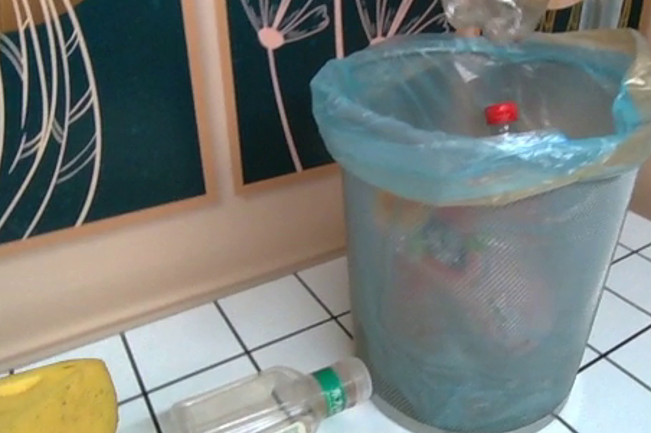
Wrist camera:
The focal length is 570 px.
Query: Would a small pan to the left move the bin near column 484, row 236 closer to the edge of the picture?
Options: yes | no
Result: yes
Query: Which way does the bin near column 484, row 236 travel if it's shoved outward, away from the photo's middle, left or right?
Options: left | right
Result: right
